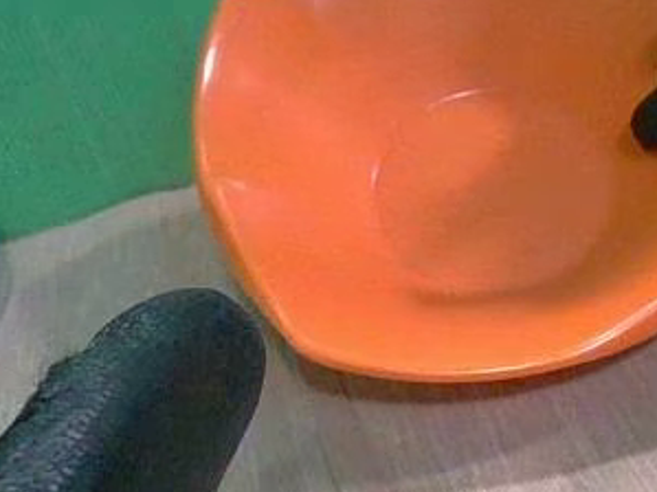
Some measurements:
Of point [603, 253] and point [394, 18], the one sitting further away is point [394, 18].
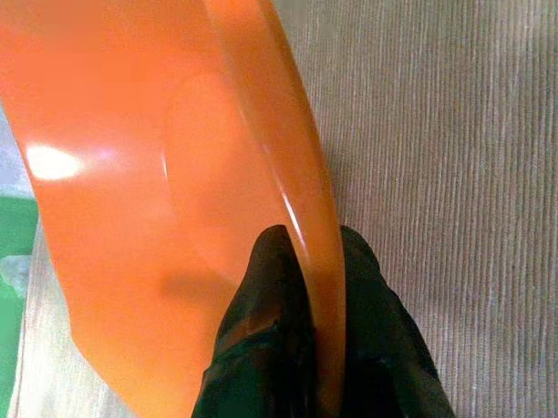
Of point [308, 53] and point [124, 209], the one sitting further away is point [124, 209].
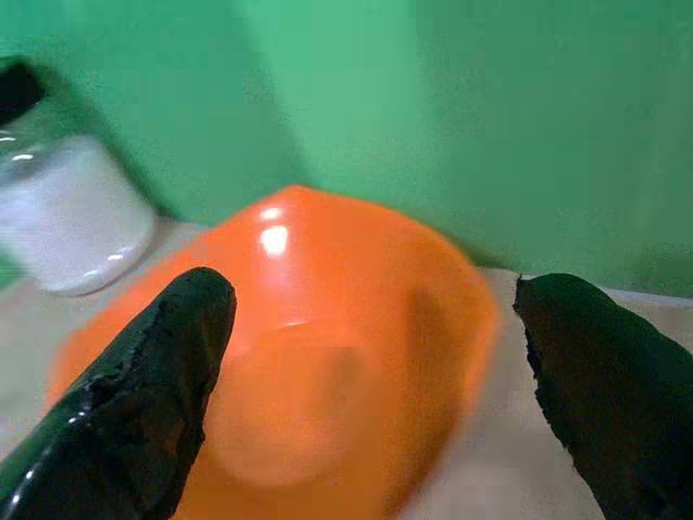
Of point [302, 406] and point [661, 221], the one sitting further away is point [302, 406].
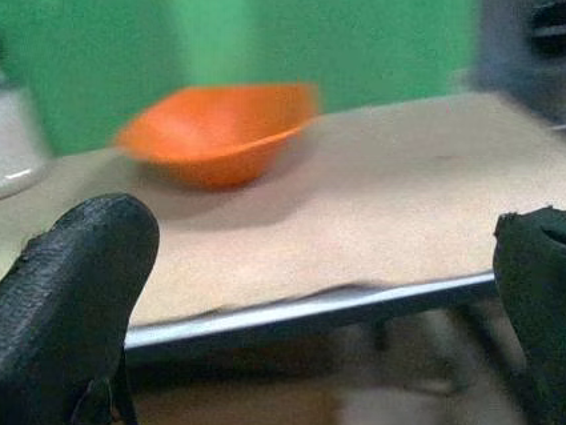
Of point [418, 200] and point [283, 293], the one sitting further away is point [418, 200].
